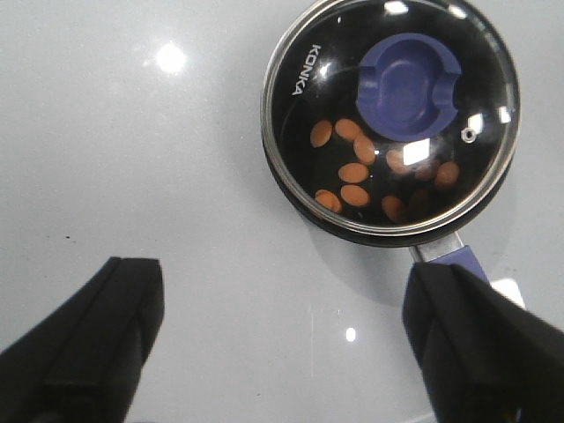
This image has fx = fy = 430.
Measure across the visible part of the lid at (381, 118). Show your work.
Physical span ≈ 17.1 cm
Endpoints: (263, 118), (518, 118)
Span in pixels = 518 - 263 = 255 px
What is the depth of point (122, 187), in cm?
38.8
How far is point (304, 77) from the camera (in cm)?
30.7
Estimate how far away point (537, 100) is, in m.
0.390
